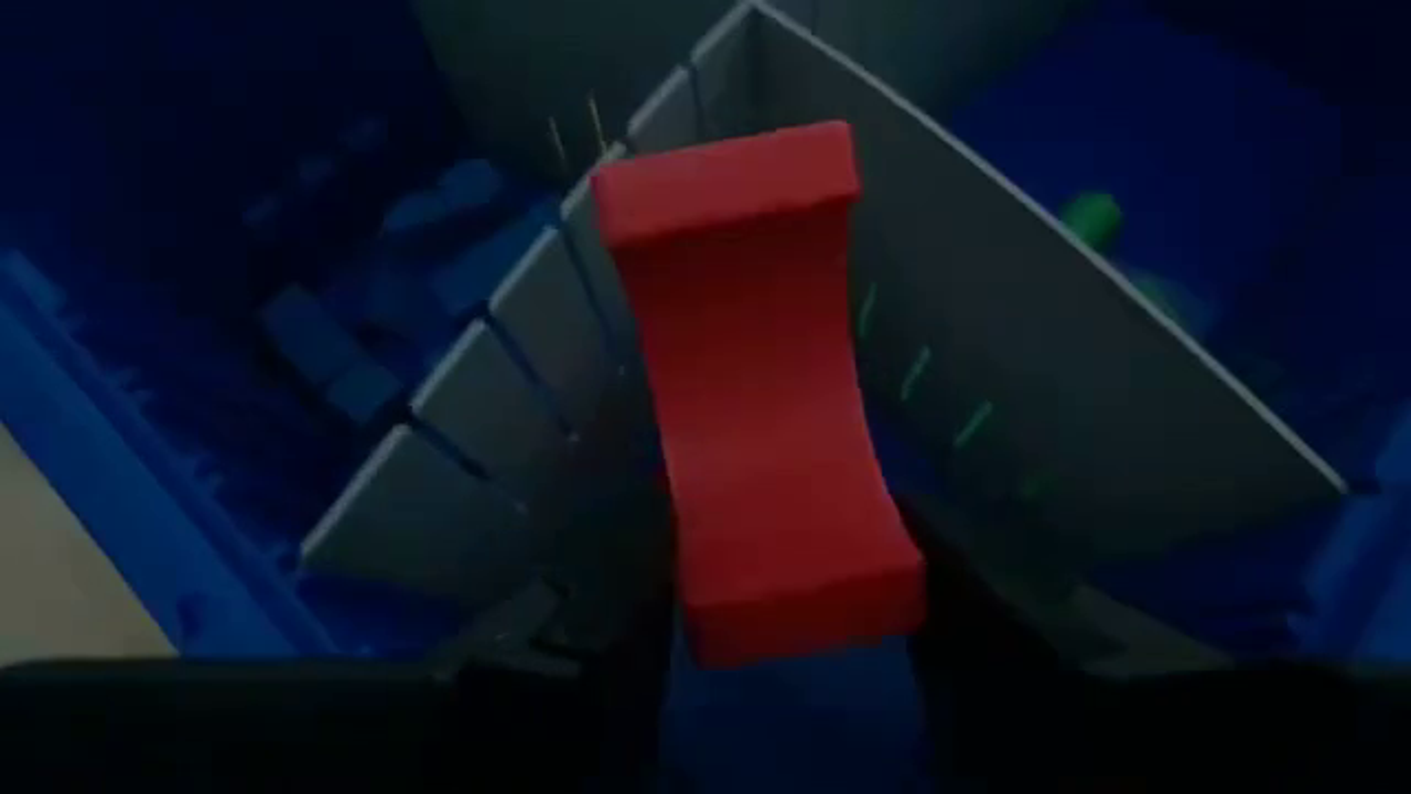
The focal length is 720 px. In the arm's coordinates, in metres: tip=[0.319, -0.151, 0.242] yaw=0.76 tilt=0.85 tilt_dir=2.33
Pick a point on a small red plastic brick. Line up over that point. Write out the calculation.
Small red plastic brick: at (759, 398)
Going straight down, the gripper lands at: (779, 520)
Error right in the picture ≈ -0.004 m
Error up in the picture ≈ 0.012 m
Picture right, in the arm's axes = (cos(yaw), sin(yaw)) = (cos(0.76), sin(0.76)) = (0.725, 0.689)
Picture up, in the arm's axes = (-sin(yaw), cos(yaw)) = (-0.689, 0.725)
Move = error right × picture right + error up × picture up = -0.004 × (0.725, 0.689) + 0.012 × (-0.689, 0.725) = (-0.011, 0.006) m
Target = tip + move = (0.319, -0.151) + (-0.011, 0.006) = (0.308, -0.145) m
Distance to move = √((-0.011)² + 0.006²) = 0.013 m
Lined up to begin with (within 0.02 m)? 0.013 < 0.02, so yes
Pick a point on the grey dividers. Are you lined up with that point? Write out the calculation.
Grey dividers: at (530, 373)
Going straight down, the gripper lands at: (779, 520)
Error right in the picture ≈ -0.065 m
Error up in the picture ≈ 0.071 m
Picture right, in the arm's axes = (cos(yaw), sin(yaw)) = (cos(0.76), sin(0.76)) = (0.725, 0.689)
Picture up, in the arm's axes = (-sin(yaw), cos(yaw)) = (-0.689, 0.725)
Move = error right × picture right + error up × picture up = -0.065 × (0.725, 0.689) + 0.071 × (-0.689, 0.725) = (-0.096, 0.007) m
Target = tip + move = (0.319, -0.151) + (-0.096, 0.007) = (0.223, -0.144) m
Distance to move = √((-0.096)² + 0.007²) = 0.096 m
Lined up (within 0.02 m)? 0.096 ≥ 0.02, so no
